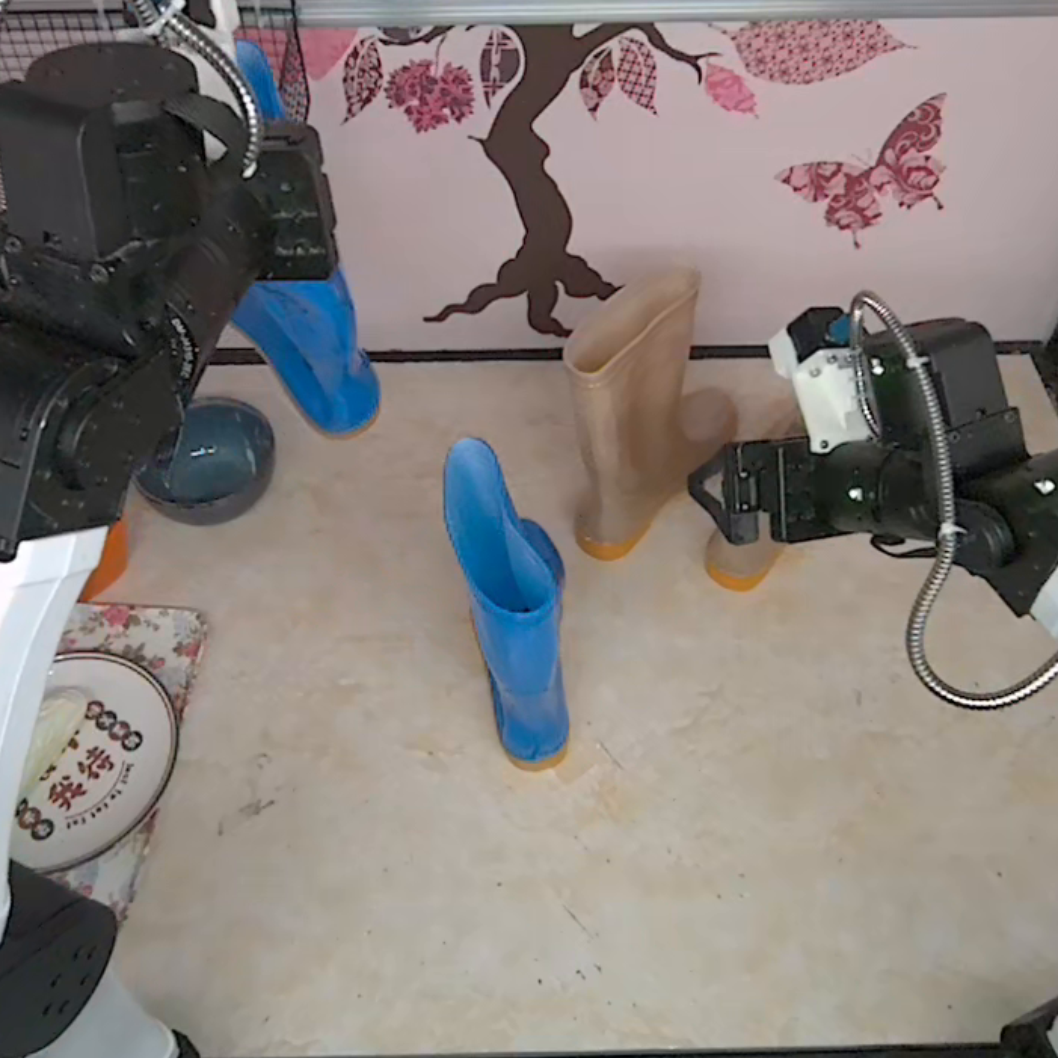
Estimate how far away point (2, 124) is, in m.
0.361
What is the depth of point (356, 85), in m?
1.031
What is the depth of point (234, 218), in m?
0.470
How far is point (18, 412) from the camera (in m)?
0.356
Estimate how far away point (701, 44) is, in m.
1.006
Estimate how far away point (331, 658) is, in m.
0.995
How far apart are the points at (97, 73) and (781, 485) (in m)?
0.458
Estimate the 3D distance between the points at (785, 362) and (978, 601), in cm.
25.6
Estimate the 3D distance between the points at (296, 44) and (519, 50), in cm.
20.6
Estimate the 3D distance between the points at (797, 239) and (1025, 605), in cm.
70.0
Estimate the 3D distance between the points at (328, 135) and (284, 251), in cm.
61.5
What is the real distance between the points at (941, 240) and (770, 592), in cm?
44.6
